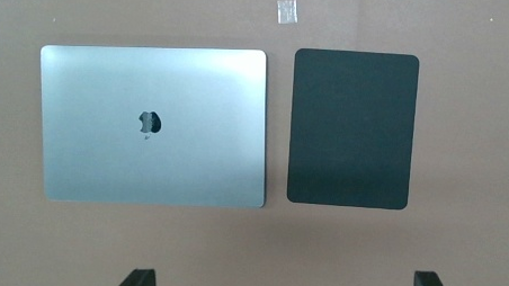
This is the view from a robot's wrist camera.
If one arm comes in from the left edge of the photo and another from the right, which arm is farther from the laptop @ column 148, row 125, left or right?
right
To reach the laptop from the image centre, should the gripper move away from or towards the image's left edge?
towards
